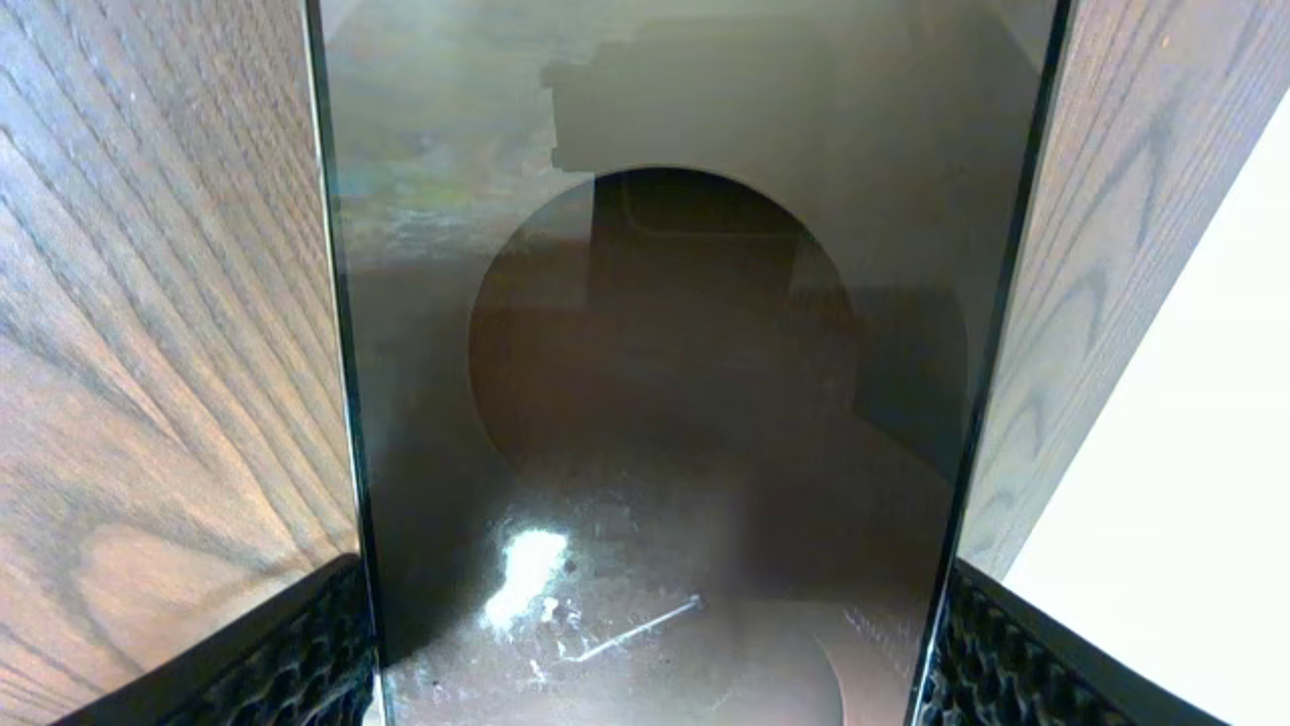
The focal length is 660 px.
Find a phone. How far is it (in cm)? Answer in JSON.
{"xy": [678, 198], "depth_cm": 7.6}
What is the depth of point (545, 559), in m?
0.089
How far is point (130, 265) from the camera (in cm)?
16.5
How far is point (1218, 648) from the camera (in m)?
0.532
